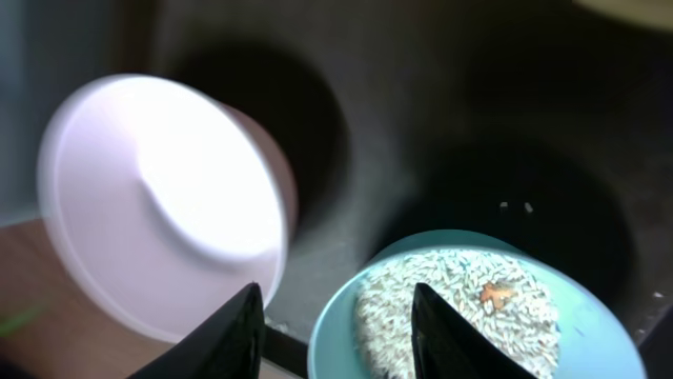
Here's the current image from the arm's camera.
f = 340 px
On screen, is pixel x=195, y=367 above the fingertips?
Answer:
no
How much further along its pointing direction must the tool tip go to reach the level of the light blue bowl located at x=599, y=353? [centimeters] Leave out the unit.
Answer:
2.1
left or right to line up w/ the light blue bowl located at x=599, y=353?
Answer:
right
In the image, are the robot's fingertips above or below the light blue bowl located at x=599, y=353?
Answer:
above
